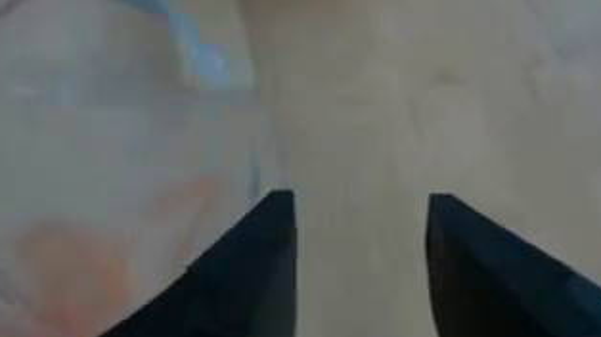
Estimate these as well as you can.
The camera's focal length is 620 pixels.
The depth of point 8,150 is 34.5 cm.
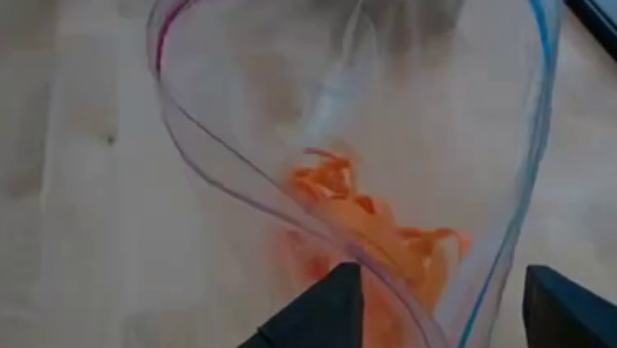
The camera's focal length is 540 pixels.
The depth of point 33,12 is 46.4 cm.
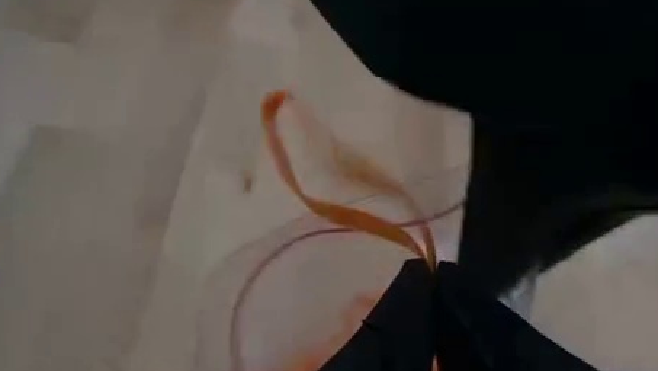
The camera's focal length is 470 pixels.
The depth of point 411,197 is 32.1 cm.
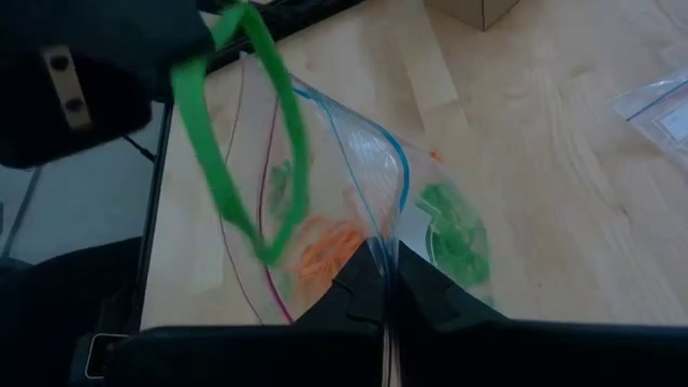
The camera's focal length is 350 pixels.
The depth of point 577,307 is 25.6 cm.
